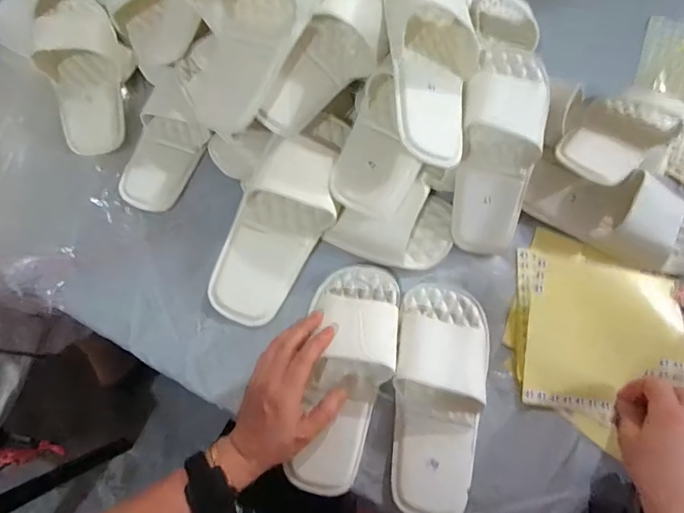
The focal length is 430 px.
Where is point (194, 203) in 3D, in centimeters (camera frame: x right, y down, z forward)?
(-18.9, -6.9, 53.6)

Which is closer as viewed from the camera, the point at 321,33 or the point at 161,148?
the point at 321,33

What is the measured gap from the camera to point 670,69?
0.627m

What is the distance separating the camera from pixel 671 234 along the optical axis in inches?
20.19

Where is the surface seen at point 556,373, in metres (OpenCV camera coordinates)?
(0.238, 0.129, 0.491)

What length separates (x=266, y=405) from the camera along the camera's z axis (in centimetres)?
41.2

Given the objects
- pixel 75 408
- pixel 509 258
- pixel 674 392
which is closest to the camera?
pixel 674 392

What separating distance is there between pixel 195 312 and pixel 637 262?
20.62 inches

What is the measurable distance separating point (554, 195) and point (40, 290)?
2.096 feet

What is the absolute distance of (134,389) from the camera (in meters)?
1.096

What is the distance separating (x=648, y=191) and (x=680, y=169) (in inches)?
5.23

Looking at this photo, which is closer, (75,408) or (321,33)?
(321,33)

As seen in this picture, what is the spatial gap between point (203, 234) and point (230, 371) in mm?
169

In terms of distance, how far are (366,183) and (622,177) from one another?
28.9cm

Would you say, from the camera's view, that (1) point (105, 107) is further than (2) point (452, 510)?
Yes

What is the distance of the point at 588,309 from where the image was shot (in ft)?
1.662

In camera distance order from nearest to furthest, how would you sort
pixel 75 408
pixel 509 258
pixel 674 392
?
pixel 674 392
pixel 509 258
pixel 75 408

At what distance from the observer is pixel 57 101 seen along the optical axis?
54.8 centimetres

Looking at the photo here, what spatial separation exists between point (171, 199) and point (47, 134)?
0.191m

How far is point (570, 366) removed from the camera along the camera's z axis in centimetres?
49.1

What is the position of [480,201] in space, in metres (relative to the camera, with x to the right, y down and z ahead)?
(0.162, -0.065, 0.508)

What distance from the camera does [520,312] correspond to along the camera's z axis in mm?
494

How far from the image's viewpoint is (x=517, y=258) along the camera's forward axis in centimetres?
52.6
